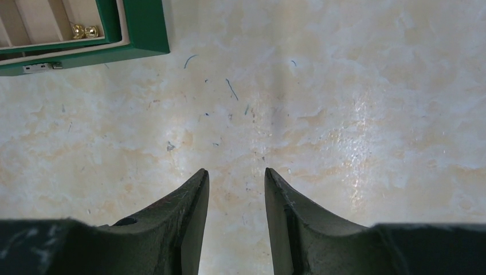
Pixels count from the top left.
If the inner tray seen at [38, 21] gets towed away from the middle of the image, which side goes last, right or left?
Answer: right
If the picture stays fixed, which way must the frame move to put the inner tray seen at [38, 21] in the centre, left or right?
Answer: left
